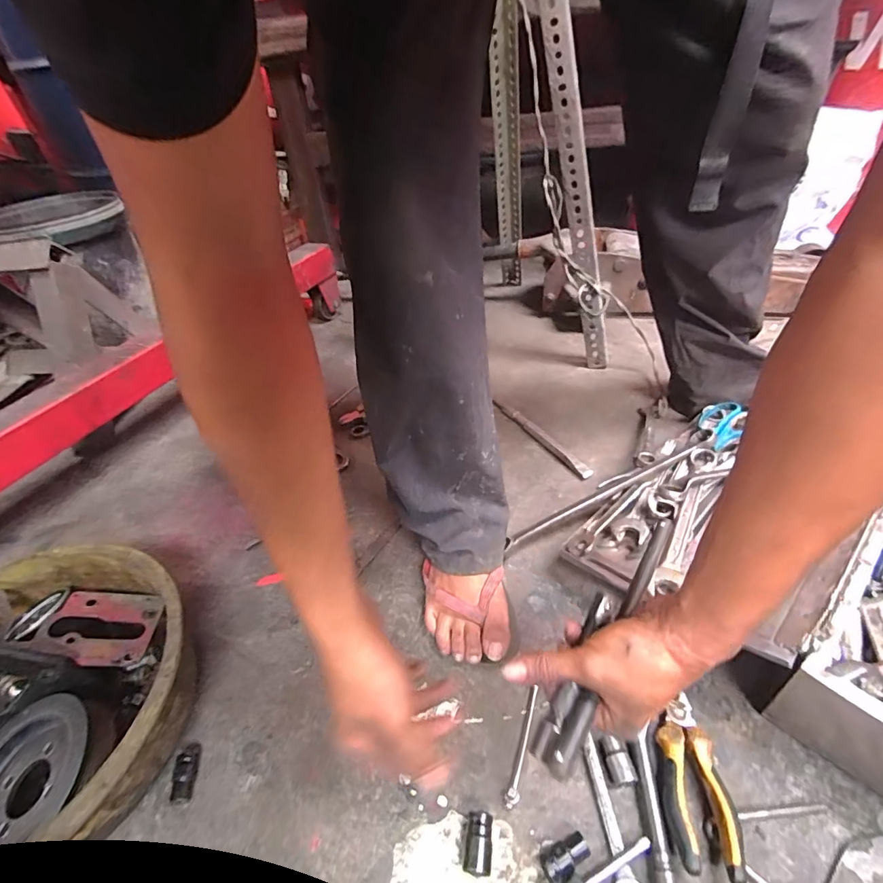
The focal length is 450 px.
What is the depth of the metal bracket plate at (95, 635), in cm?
49.2
